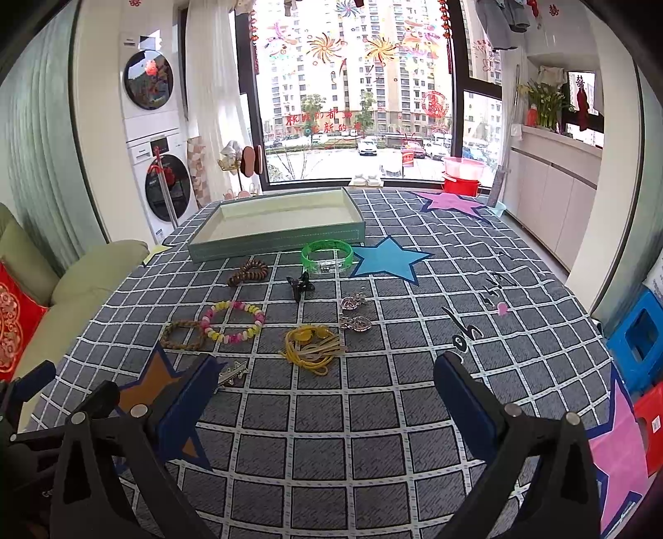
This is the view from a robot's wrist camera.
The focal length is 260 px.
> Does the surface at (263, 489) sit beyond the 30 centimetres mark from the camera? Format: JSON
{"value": false}
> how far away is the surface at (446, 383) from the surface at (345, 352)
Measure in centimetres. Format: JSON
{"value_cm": 14.9}
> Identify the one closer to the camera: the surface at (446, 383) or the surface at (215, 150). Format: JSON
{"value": "surface at (446, 383)"}
